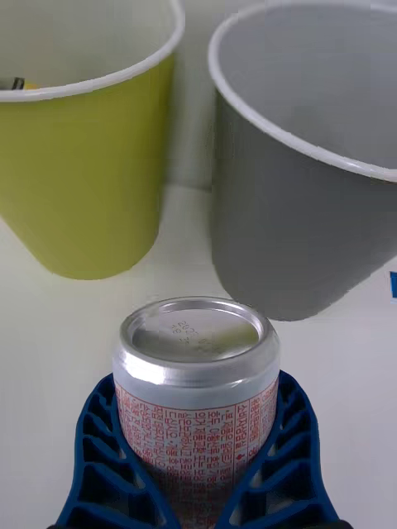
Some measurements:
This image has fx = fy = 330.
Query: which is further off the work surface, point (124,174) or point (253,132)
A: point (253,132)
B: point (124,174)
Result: A
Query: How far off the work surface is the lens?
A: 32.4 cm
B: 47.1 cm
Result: A
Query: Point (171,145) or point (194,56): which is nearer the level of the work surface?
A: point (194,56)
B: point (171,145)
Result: B
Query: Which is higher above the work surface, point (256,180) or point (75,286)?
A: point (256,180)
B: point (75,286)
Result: A
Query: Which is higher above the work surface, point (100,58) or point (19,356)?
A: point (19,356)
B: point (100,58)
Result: B
